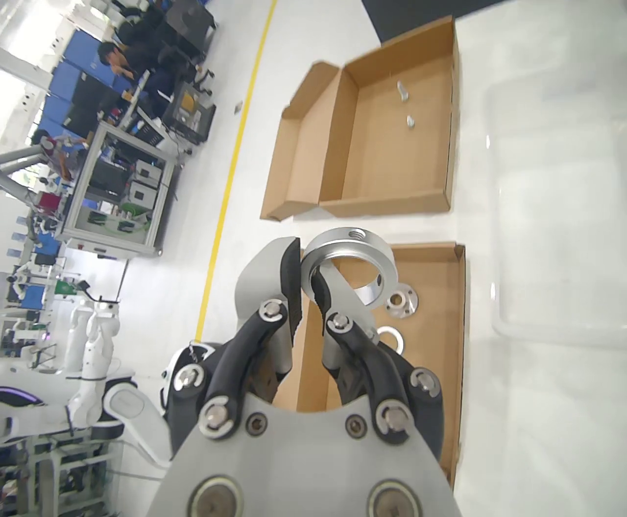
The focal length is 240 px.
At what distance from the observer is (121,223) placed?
97.57 inches

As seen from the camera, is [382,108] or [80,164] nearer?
[382,108]

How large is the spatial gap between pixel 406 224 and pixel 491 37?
0.367m

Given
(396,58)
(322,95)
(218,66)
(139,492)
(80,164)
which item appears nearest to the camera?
(396,58)

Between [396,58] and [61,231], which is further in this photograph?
[61,231]

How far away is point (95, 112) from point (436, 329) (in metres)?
3.479

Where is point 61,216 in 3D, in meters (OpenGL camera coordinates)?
(-2.399, 0.452, -2.156)

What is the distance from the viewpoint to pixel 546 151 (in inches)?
11.65

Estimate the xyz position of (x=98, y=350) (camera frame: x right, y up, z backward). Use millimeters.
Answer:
(-765, -328, -824)

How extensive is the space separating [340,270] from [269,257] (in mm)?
360

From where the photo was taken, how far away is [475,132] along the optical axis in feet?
1.173

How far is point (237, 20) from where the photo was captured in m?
3.009

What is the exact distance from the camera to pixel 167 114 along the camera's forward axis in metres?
2.425

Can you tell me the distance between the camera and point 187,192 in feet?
8.563

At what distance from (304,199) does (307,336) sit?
26.7cm

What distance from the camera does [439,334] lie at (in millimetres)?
334

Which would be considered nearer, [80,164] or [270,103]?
[270,103]

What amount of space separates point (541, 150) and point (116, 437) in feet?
5.534

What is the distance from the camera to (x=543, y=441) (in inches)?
9.43

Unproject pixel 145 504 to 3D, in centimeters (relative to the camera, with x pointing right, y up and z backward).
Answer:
(-147.1, -222.3, -191.5)

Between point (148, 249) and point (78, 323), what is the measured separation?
6.017 ft

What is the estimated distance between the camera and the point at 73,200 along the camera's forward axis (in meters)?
2.125

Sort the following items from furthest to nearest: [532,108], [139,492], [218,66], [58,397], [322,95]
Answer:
[218,66]
[139,492]
[58,397]
[322,95]
[532,108]
